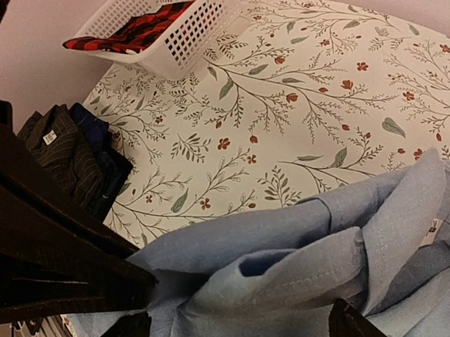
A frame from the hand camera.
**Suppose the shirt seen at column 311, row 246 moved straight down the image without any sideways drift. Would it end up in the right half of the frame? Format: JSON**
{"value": "yes"}

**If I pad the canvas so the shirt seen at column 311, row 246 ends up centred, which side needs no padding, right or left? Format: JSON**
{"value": "left"}

